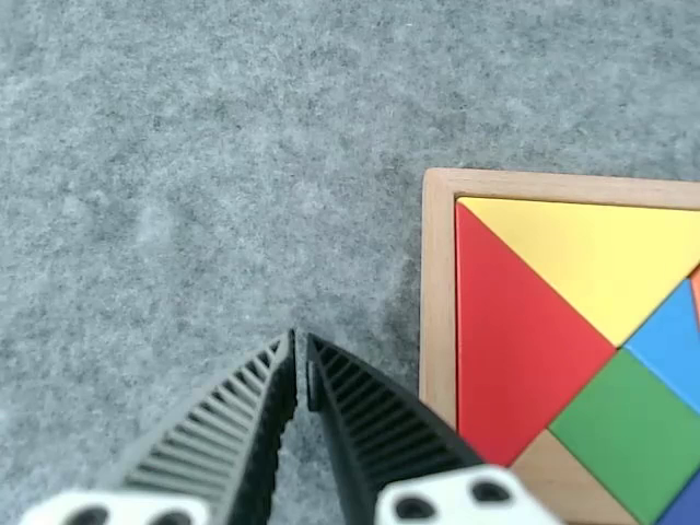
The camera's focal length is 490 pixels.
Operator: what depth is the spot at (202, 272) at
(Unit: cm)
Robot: approximately 16.6cm
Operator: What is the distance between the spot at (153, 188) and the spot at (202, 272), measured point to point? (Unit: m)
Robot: approximately 0.037m
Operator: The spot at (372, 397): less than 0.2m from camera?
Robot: yes
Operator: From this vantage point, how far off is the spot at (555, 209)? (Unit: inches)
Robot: approximately 6.6in
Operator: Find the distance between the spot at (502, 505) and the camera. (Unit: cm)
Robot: approximately 7.2cm
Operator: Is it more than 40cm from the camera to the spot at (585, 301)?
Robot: no
